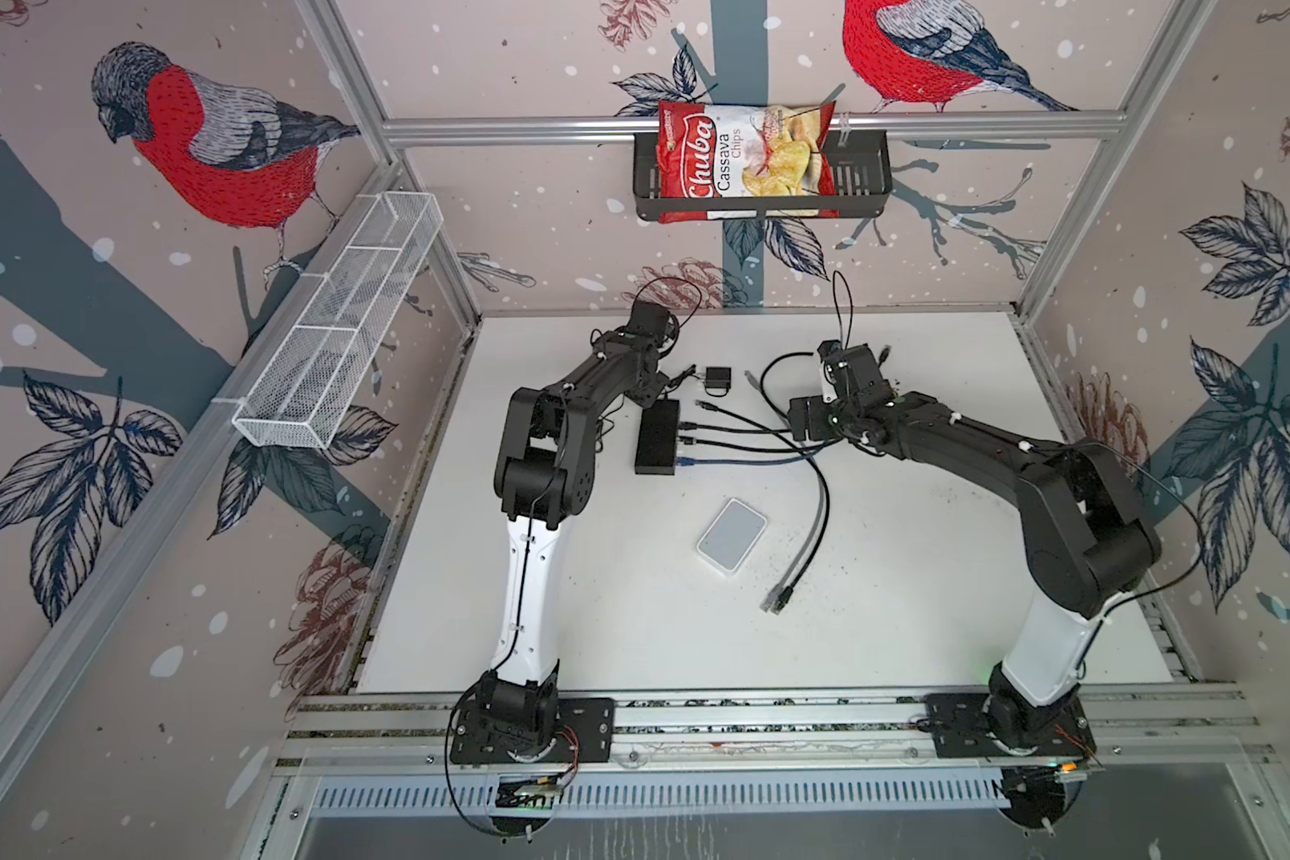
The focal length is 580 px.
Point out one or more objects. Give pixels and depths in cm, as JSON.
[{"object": "grey ethernet cable", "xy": [768, 594], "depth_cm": 85.6}]
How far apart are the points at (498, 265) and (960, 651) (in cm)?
107.8
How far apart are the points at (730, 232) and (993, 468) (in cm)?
73.9
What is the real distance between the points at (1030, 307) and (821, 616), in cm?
82.5
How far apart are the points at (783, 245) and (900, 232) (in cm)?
23.3
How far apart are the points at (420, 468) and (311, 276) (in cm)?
41.2
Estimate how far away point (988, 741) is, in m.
0.728
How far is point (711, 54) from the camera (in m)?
0.915
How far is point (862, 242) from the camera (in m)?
1.181
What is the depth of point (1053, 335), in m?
1.216
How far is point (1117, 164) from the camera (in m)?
1.005
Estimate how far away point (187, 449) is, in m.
0.603
